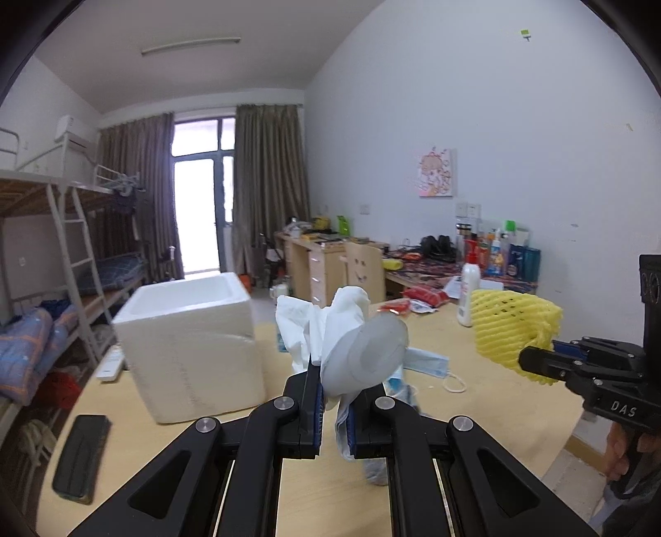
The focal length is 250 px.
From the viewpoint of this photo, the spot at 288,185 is 342.9 cm away.
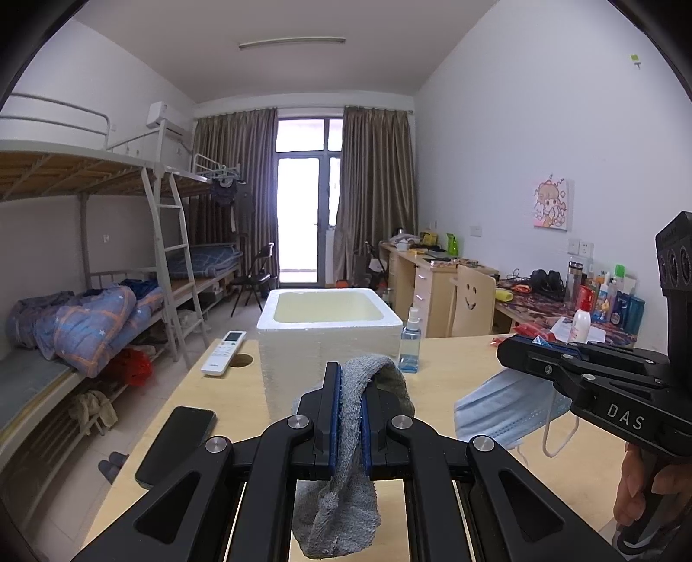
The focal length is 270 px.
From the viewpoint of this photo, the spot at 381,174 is 335.2 cm away.
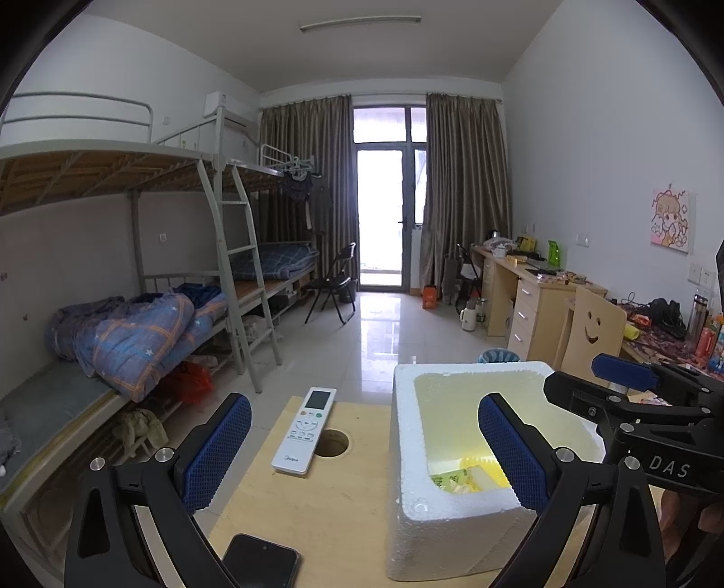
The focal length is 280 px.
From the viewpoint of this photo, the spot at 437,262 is 323.7 cm away.
